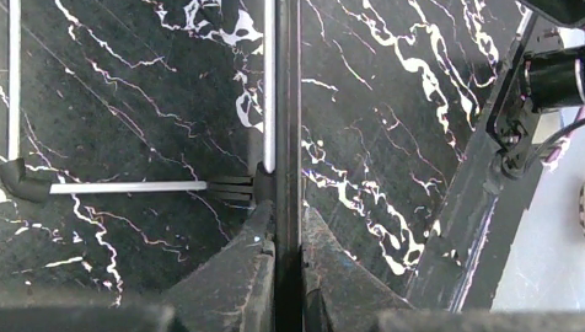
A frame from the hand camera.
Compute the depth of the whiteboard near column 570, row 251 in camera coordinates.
Approximately 64.4 cm.
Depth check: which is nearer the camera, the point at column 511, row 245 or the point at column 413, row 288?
The point at column 413, row 288.
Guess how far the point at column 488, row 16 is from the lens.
Approximately 53.6 cm.
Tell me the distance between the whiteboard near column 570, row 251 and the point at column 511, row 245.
Approximately 14.9 cm.
